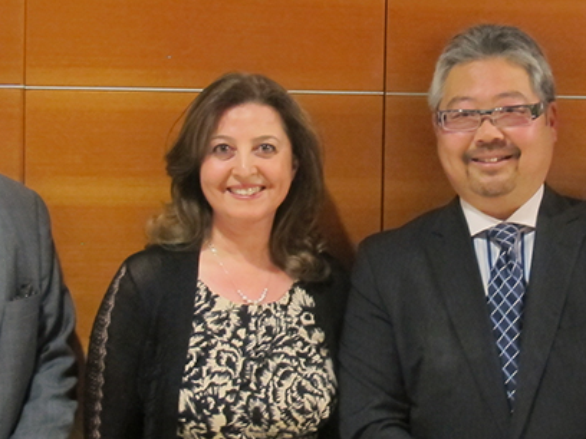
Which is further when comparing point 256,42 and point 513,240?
point 256,42

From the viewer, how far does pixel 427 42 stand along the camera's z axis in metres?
2.81

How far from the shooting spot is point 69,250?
2.77m

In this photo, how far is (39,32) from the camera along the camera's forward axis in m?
2.72

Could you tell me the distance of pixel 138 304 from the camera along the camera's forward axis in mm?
2306

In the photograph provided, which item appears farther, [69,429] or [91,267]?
[91,267]

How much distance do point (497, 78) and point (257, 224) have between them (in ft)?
2.70

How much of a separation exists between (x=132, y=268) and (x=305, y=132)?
67 centimetres

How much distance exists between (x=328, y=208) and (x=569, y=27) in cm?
107

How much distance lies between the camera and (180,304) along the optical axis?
229 cm

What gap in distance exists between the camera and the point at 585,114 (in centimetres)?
286

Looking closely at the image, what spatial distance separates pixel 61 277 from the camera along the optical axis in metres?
2.54

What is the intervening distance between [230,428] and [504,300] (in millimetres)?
828

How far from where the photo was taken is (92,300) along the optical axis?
2.77 meters

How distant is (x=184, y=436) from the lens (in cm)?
226

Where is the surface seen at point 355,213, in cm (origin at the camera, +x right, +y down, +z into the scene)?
(22, -2, 284)

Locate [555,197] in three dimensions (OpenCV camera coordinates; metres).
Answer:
(0.76, -0.06, 2.31)

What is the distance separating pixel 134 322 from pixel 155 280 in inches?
5.2

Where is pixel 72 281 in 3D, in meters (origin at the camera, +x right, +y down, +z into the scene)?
(-0.75, 0.21, 2.76)

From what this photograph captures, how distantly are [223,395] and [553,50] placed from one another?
5.51ft

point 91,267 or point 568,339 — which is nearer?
point 568,339
